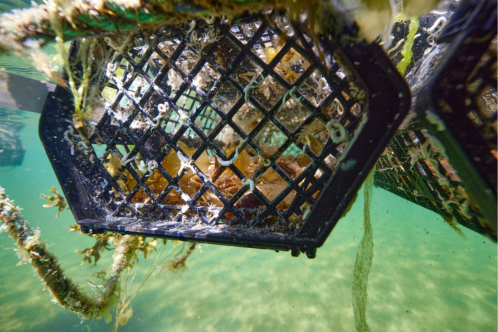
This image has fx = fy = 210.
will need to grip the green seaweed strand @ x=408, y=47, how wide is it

0.007 m

